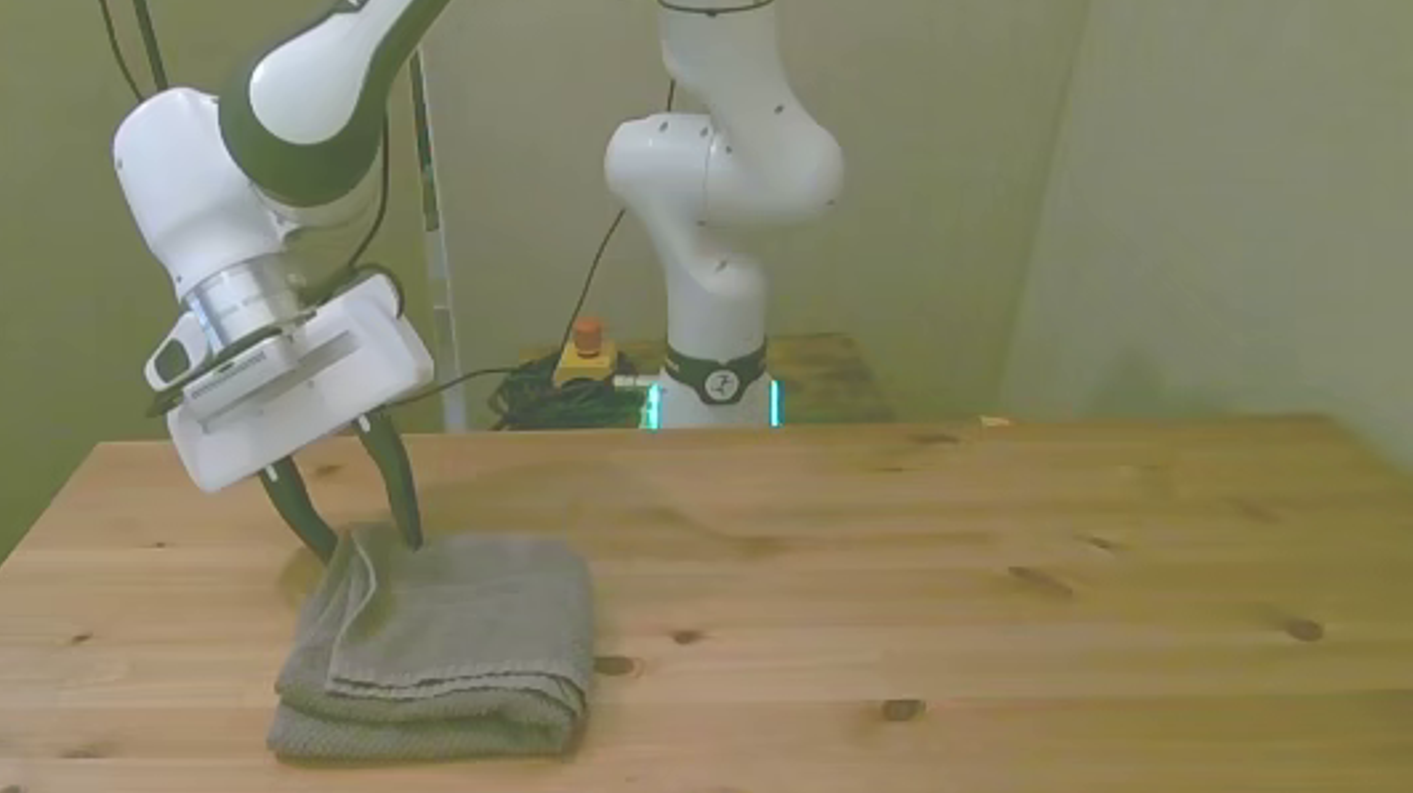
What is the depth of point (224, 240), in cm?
70.1
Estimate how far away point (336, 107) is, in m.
0.627
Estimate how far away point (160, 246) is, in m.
0.708
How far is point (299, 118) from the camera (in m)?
0.620
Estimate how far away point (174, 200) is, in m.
0.692
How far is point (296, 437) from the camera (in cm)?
73.9
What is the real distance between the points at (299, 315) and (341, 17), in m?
0.191
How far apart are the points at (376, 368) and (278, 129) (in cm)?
16.4
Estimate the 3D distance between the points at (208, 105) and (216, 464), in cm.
24.8
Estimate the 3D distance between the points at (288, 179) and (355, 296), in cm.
9.3
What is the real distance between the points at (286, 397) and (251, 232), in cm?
11.3
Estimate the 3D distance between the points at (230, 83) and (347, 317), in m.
0.159
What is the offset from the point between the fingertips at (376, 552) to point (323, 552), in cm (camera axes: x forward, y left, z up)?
0.2, 3.9, 0.0
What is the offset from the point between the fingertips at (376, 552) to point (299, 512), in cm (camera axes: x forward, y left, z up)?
-0.5, 5.5, 2.9
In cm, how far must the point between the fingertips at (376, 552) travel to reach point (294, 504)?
6.9
